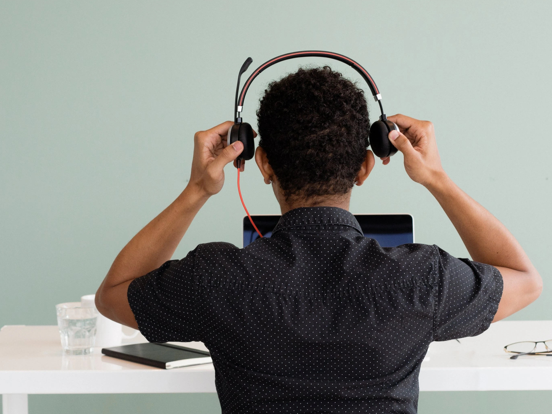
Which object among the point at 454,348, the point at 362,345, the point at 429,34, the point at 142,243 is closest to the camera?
the point at 362,345

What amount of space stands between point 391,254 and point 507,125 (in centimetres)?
146

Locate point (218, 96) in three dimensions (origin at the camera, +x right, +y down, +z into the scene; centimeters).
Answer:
(-18, -35, 238)

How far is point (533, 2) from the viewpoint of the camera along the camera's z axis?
2297 mm

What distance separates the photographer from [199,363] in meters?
1.55

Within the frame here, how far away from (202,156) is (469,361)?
73 centimetres

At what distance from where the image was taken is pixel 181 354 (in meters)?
1.60

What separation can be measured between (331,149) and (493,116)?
1.39 metres

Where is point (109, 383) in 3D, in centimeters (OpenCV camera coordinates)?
(-33, 35, 152)

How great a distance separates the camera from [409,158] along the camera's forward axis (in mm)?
1178

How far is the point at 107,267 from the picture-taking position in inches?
95.0

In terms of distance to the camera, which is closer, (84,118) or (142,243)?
(142,243)

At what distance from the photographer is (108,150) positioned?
2405 mm

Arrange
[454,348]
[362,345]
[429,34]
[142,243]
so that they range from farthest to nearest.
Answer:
[429,34] → [454,348] → [142,243] → [362,345]

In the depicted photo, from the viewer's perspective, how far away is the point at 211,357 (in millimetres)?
1119

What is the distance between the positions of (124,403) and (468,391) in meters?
1.12

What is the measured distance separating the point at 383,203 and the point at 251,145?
3.83ft

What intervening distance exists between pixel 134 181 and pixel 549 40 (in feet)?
4.56

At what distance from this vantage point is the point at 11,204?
2437mm

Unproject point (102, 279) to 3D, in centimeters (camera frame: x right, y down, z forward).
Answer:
(-57, 24, 249)

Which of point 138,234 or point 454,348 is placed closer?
point 138,234

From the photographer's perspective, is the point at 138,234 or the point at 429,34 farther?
the point at 429,34

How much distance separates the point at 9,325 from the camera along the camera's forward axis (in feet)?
7.42
